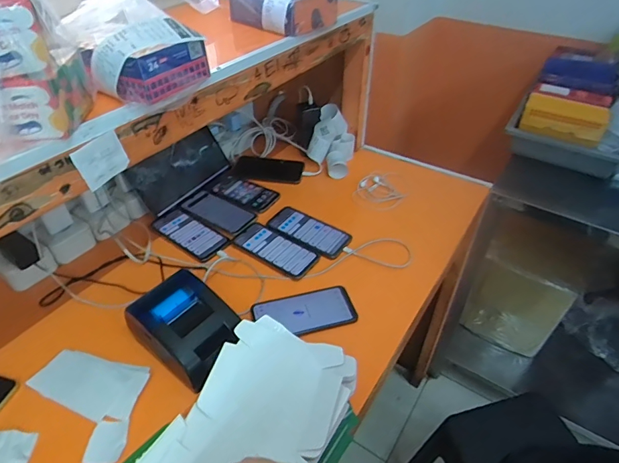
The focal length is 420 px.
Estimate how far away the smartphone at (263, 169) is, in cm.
103.6
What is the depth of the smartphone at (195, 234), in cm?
85.8
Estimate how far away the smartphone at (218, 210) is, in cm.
90.8
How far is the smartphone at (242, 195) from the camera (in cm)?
96.6
